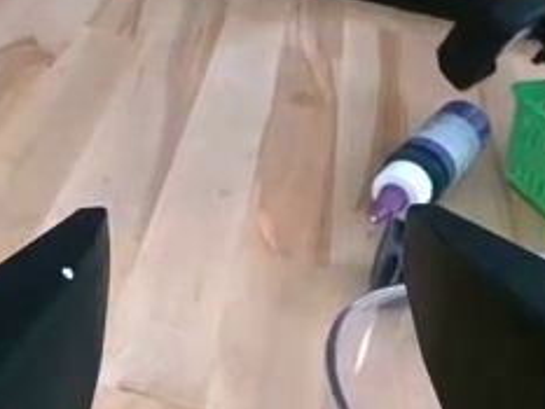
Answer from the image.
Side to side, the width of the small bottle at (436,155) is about 3.0 cm.
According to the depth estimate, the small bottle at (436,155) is 39.7 cm from the camera.
